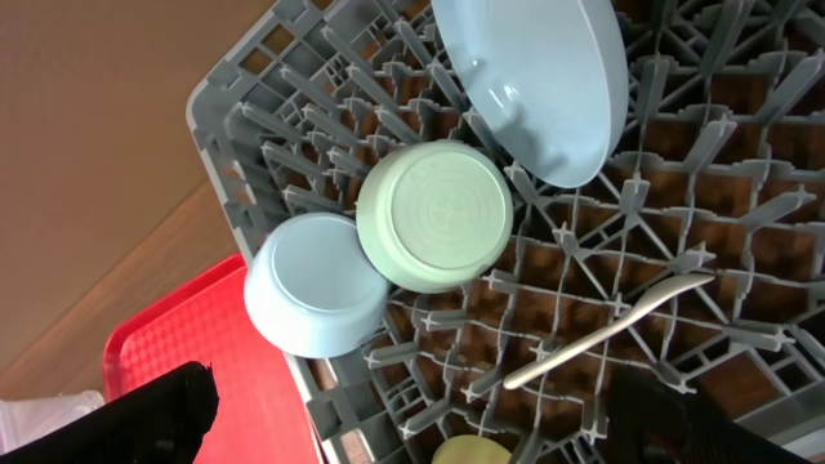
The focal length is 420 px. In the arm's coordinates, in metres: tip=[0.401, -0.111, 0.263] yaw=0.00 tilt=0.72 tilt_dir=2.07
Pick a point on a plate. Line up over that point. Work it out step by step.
Plate: at (534, 49)
Going straight down, the gripper lands at: (537, 334)
Offset right in the image ≈ 0.018 m
Offset up in the image ≈ 0.182 m
Image right, in the arm's axes = (cos(yaw), sin(yaw)) = (cos(0.00), sin(0.00)) = (1.000, 0.000)
Image up, in the arm's axes = (-sin(yaw), cos(yaw)) = (0.000, 1.000)
Move = offset right × image right + offset up × image up = 0.018 × (1.000, 0.000) + 0.182 × (0.000, 1.000) = (0.018, 0.182) m
Target = tip + move = (0.401, -0.111) + (0.018, 0.182) = (0.419, 0.071) m
Length of the move = √(0.018² + 0.182²) = 0.183 m
Lined up to begin with (within 0.02 m)? 0.183 ≥ 0.02, so no
